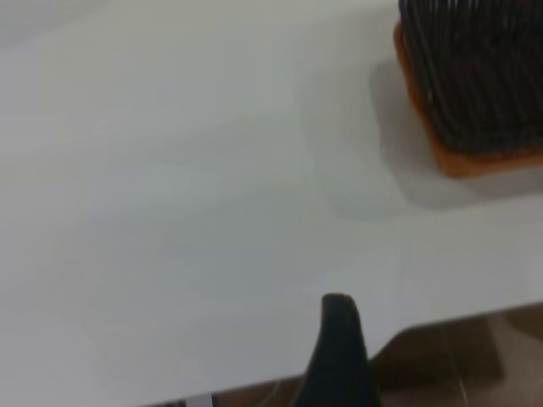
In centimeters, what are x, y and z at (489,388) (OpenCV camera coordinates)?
(52.1, 44.0, 128.7)

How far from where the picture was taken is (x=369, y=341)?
51.0 cm

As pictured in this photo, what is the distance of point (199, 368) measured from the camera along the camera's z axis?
505 millimetres

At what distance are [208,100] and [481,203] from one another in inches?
13.20

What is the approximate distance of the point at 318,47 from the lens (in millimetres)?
656

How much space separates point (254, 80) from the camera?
2.097 ft

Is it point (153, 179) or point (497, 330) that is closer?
point (153, 179)

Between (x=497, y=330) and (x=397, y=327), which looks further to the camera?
(x=497, y=330)

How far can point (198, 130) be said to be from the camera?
0.614 metres

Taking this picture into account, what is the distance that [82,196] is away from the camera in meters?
0.583

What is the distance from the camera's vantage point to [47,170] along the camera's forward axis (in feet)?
1.964

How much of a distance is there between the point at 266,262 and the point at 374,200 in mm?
137

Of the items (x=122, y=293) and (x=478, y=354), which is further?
(x=478, y=354)

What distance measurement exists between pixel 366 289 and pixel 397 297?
3.1cm

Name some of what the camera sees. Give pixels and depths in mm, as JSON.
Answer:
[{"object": "nested baskets", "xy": [475, 84], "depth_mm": 551}]

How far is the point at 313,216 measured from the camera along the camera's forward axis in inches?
22.23

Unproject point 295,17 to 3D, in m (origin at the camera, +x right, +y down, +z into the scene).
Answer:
(0.024, -0.249, 0.676)

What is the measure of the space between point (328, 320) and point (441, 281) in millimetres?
451
